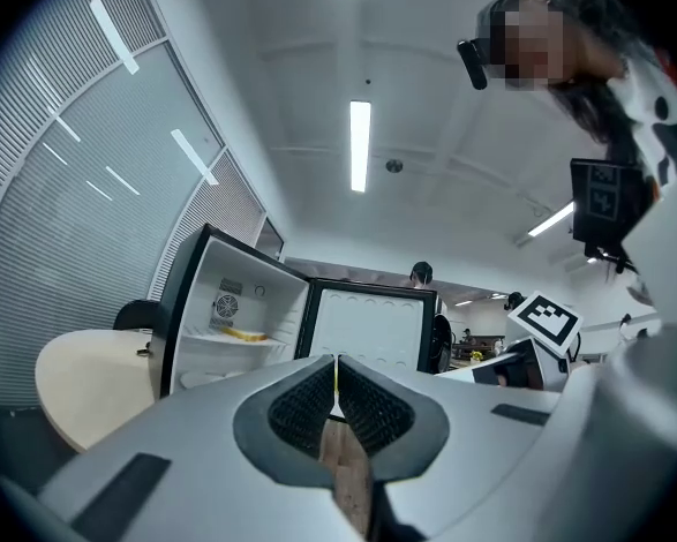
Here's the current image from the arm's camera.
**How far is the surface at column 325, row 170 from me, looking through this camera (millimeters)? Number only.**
2735

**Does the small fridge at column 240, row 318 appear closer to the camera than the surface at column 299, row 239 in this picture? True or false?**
true

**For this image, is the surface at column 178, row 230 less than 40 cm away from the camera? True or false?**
false

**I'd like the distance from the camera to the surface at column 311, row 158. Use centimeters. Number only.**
254.1

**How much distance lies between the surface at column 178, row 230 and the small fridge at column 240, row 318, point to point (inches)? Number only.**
42.5

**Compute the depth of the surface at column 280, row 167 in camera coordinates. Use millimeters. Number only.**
2409

